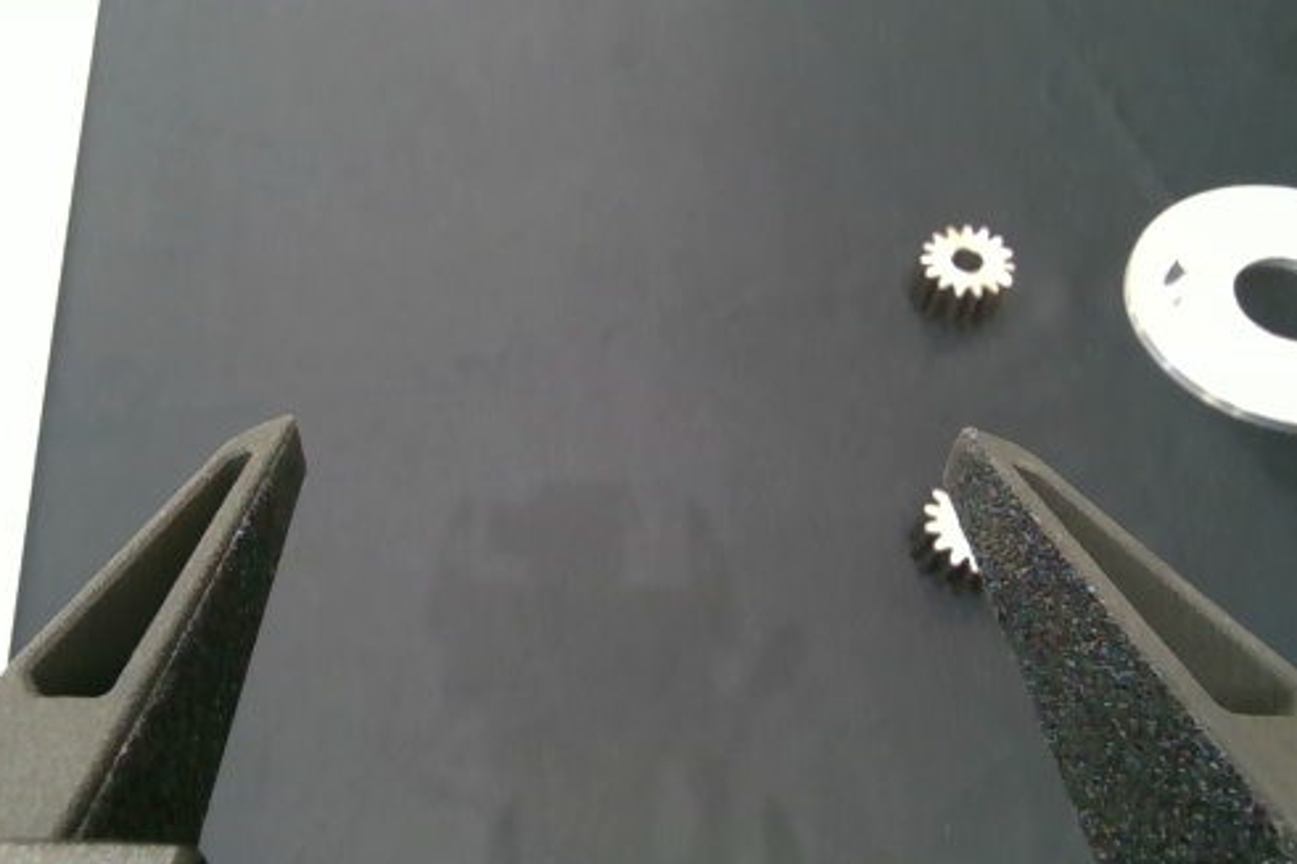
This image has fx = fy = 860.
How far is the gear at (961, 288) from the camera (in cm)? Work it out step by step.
Physical size ≈ 4.6 cm
Endpoints: (956, 321), (973, 228)
Size in pixels = √((973 - 956)² + (321 - 228)²) = 95 px
Depth = focal length × physical size / size in pixels = 860 × 4.6 / 95 = 41.6 cm
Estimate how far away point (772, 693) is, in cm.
34.9
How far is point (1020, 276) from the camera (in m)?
0.426
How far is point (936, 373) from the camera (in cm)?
40.6
